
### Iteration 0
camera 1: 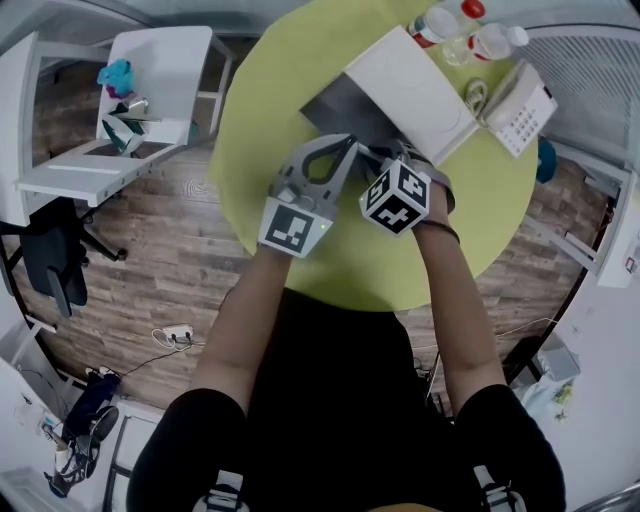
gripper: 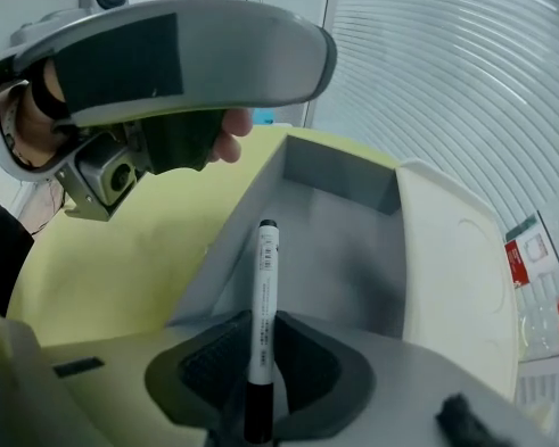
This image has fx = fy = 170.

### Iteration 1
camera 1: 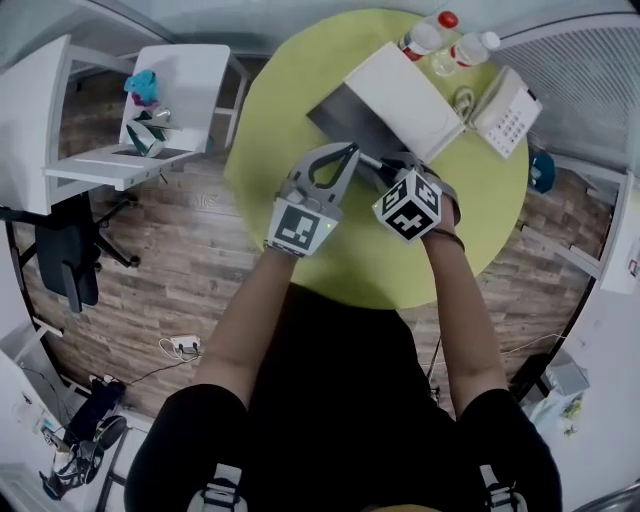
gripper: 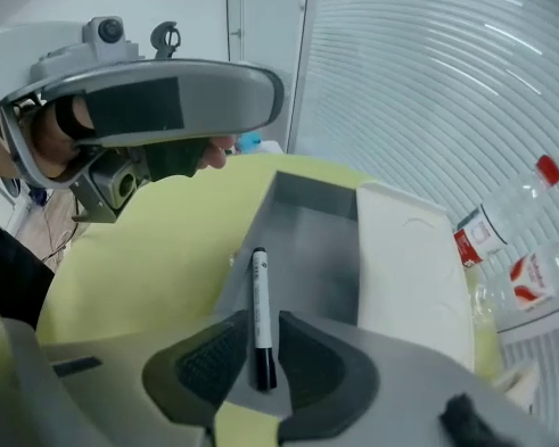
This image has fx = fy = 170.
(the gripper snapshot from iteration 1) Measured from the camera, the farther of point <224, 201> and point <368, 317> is point <224, 201>.
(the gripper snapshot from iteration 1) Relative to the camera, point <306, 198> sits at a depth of 10.0 inches.
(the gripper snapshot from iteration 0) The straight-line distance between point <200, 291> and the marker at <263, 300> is 1.7 inches.
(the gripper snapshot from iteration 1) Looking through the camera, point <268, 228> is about 9.6 inches away.
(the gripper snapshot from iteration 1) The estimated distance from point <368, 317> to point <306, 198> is 7.0 inches.
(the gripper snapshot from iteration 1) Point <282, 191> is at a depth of 10.0 inches.
